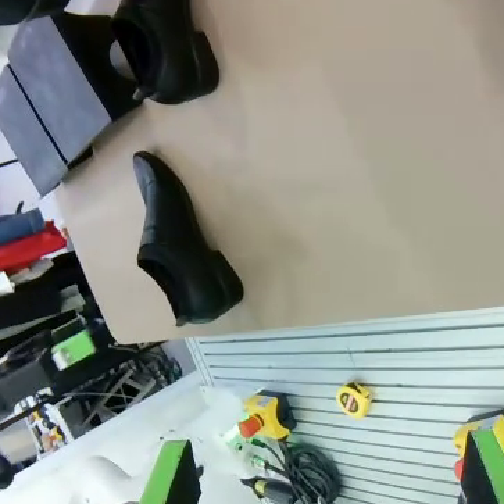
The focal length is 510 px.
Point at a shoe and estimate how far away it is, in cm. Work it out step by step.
Position in the image: (200, 282)
Edge pixels: (138, 258), (197, 223)
Span in pixels = √((197 − 138)² + (258 − 223)²) = 69 px
True span ≈ 9.6 cm
Distance = focal length × true span / span in pixels = 510 × 9.6 / 69 = 71.0 cm
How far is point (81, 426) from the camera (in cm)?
329.1
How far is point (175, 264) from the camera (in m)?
0.642
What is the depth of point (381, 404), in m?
0.817
